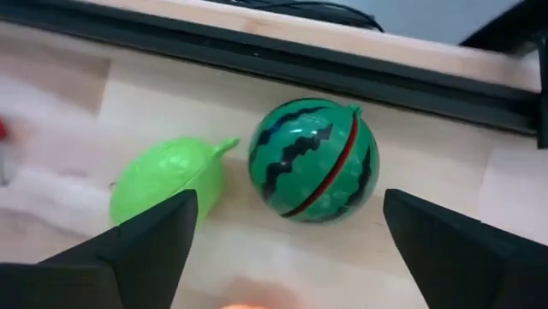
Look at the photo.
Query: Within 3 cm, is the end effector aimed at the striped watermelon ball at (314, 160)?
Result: yes
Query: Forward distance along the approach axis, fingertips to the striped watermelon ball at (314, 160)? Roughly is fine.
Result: about 2 cm
